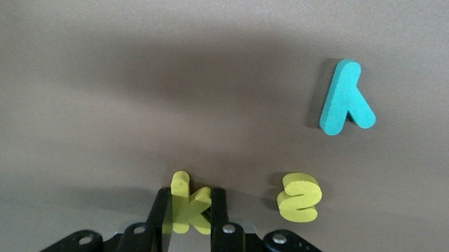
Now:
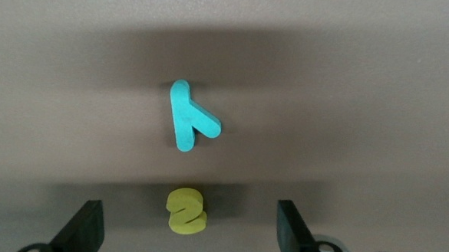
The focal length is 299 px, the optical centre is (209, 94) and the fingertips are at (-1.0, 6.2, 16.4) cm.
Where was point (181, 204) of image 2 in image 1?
[301, 189]
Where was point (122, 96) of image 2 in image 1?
[281, 59]
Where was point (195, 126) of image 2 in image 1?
[351, 111]
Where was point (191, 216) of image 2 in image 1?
[306, 204]
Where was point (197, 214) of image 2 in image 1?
[313, 204]
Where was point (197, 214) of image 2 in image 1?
[313, 203]
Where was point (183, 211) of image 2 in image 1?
[300, 196]
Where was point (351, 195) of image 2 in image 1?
out of view
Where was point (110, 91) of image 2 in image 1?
[271, 51]
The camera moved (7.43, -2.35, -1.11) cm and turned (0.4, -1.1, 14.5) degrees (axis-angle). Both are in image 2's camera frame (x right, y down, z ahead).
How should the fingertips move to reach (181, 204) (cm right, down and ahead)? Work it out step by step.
In image 1: (301, 189)
Lens distortion: small
Without the rotation = (301, 189) rotated by (-0.4, 1.1, -14.5) degrees = (329, 165)
Disparity in x = 329 − 181 = 148 px
Pixels from centre = 329 − 209 = 120 px
Depth = (focal length × move right − pixels from centre × move ahead) / disparity = (299 × 7.43 − 120 × (-1.11)) / 148 = (2221.57 − (-133.2)) / 148 = 2354.77 / 148 = 15.9 cm
Right of the camera = (x − centre x) × depth / focal length = (181 − 209) × 15.9 / 299 = -1.5 cm
Down from the camera = (y − centre y) × depth / focal length = (204 − 94) × 15.9 / 299 = 5.8 cm
From the fingertips = (right, down, depth) − fingertips = (-1.5, 5.8, 15.9) − (-1.0, 6.2, 16.4) = (-0.5, -0.4, -0.5) cm
Between the fingers? yes
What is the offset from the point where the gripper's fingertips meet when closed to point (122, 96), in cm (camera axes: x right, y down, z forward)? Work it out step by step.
In image 1: (281, 59)
Lens distortion: small
Without the rotation = (281, 59) rotated by (-0.4, 1.1, -14.5) degrees = (276, 43)
Disparity in x = 276 − 122 = 154 px
Pixels from centre = 276 − 209 = 67 px
Depth = (focal length × move right − pixels from centre × move ahead) / disparity = (299 × 7.43 − 67 × (-1.11)) / 154 = (2221.57 − (-74.37)) / 154 = 2295.94 / 154 = 14.9 cm
Right of the camera = (x − centre x) × depth / focal length = (122 − 209) × 14.9 / 299 = -4.3 cm
Down from the camera = (y − centre y) × depth / focal length = (96 − 94) × 14.9 / 299 = 0.1 cm
From the fingertips = (right, down, depth) − fingertips = (-4.3, 0.1, 14.9) − (-1.0, 6.2, 16.4) = (-3.3, -6.1, -1.5) cm
Between the fingers? no
